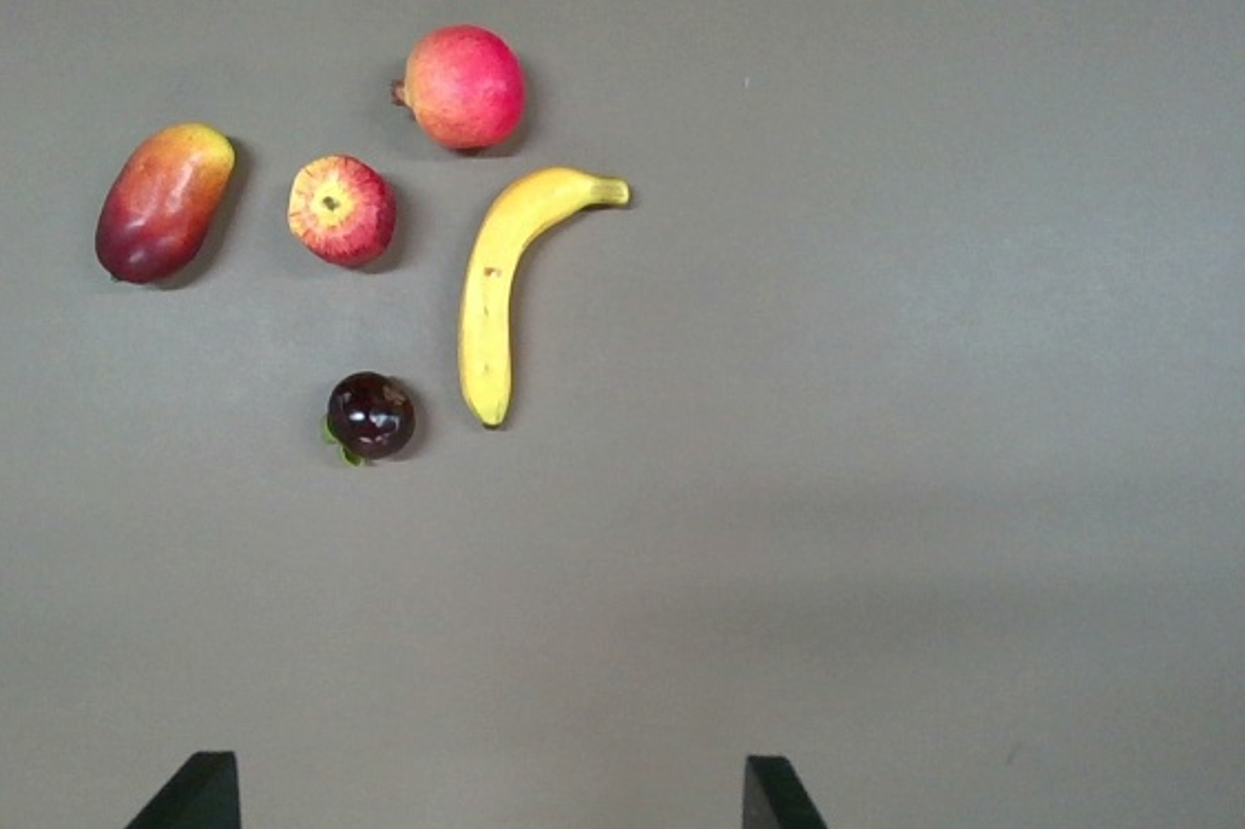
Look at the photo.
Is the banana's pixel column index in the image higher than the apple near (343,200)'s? yes
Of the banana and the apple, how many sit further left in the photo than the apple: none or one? none
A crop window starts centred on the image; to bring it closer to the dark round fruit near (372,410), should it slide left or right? left
